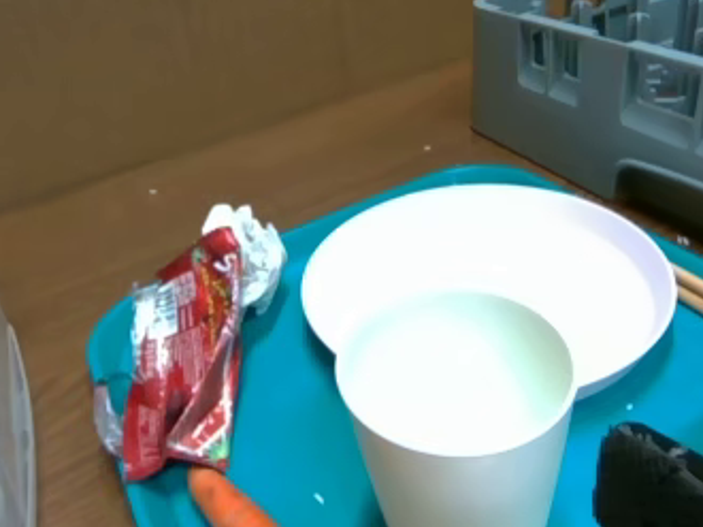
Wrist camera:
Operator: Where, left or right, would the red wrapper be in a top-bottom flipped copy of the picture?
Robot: left
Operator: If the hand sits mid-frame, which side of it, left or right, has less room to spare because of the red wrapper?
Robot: left
